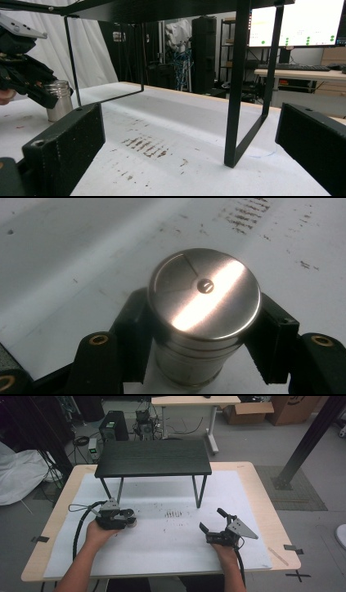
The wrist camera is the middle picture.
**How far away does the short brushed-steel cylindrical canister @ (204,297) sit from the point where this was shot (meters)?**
approx. 0.062 meters

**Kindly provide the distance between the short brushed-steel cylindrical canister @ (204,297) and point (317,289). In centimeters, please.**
approx. 15.6 centimeters

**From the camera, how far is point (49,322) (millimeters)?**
approx. 156 millimeters

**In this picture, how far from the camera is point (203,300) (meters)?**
approx. 0.062 meters

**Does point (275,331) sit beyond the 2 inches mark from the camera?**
yes

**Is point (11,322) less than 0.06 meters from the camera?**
no

